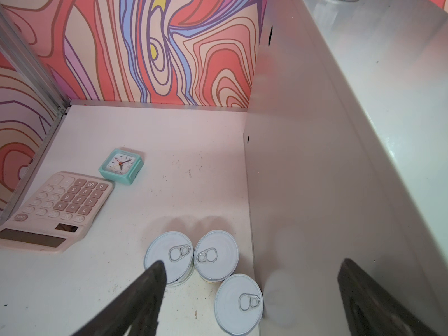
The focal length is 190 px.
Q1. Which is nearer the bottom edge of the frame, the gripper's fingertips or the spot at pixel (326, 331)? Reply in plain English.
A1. The spot at pixel (326, 331) is nearer the bottom of the frame than the gripper's fingertips.

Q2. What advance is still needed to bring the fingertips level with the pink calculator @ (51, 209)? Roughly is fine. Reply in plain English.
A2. Estimated 22 cm.

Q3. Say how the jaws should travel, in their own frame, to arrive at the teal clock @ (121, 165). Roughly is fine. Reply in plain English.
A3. Measured from the fingertips in the end effector's frame, the teal clock @ (121, 165) lies 28 cm left, 10 cm down and 30 cm forward.

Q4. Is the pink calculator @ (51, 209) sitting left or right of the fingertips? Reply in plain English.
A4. Going by the photo, left.

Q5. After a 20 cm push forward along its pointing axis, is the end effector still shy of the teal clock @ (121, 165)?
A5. Yes

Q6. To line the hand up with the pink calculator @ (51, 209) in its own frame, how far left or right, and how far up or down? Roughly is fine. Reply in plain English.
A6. Move the gripper 36 cm left and 13 cm down.

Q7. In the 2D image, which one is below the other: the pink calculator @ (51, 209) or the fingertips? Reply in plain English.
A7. The fingertips appear below the pink calculator @ (51, 209) in the 2D image.

